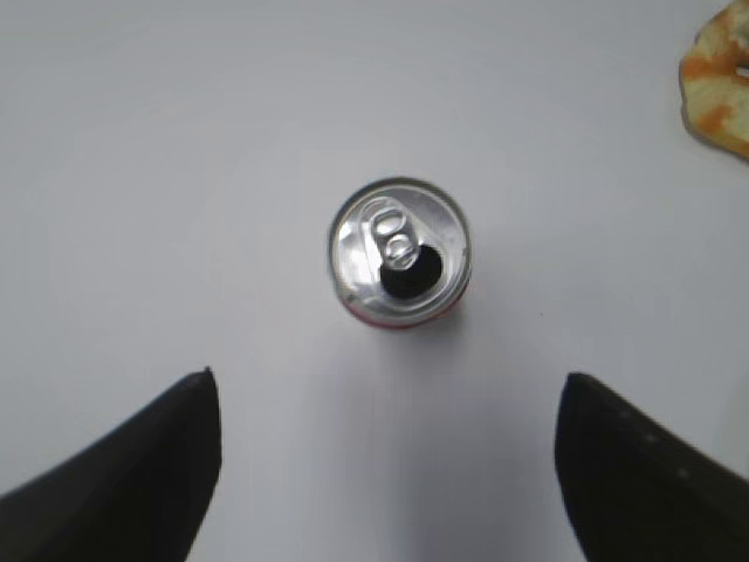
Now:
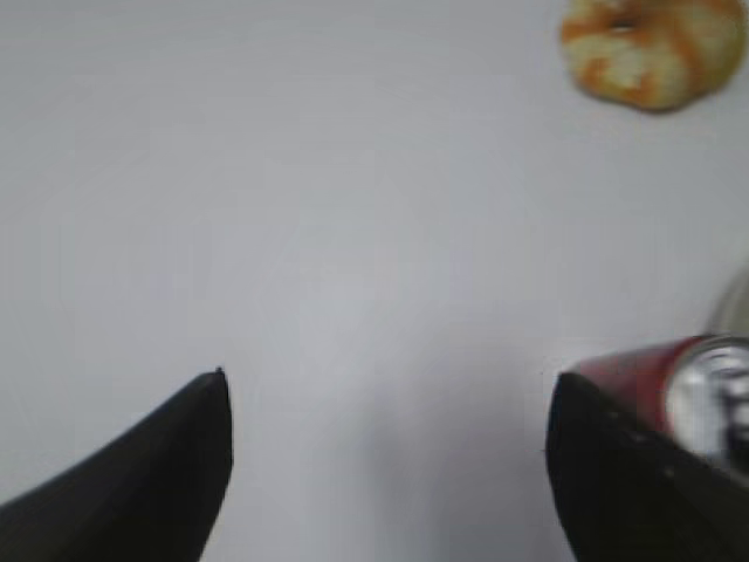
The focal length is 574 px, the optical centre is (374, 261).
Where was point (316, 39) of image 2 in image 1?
[328, 70]
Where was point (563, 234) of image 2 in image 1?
[588, 301]
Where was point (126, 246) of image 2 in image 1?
[122, 302]
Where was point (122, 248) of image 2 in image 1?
[117, 304]
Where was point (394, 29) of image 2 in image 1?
[415, 63]
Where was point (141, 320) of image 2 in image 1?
[140, 384]
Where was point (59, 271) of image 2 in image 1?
[47, 328]
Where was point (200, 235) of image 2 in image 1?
[203, 292]
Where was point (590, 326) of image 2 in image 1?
hidden
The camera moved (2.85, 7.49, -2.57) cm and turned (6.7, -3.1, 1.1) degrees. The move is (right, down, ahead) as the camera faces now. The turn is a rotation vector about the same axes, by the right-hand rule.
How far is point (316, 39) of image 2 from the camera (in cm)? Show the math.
In image 1: (328, 70)
Lens distortion: small
Without the rotation = (328, 70) rotated by (-6.7, 3.1, -1.1) degrees = (357, 143)
Parallax in y = 143 - 39 = 104 px
Pixels from centre = 143 - 261 = -118 px
Depth = (focal length * move down - pixels from centre * move ahead) / parallax = (574 * 7.49 - (-118) * (-2.57)) / 104 = (4299.26 - 303.26) / 104 = 3996 / 104 = 38.4 cm
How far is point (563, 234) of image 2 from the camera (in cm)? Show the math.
In image 1: (588, 301)
Lens distortion: small
Without the rotation = (588, 301) rotated by (-6.7, 3.1, -1.1) degrees = (629, 366)
Parallax in y = 366 - 234 = 132 px
Pixels from centre = 366 - 261 = 105 px
Depth = (focal length * move down - pixels from centre * move ahead) / parallax = (574 * 7.49 - 105 * (-2.57)) / 132 = (4299.26 - (-269.85)) / 132 = 4569.11 / 132 = 34.6 cm
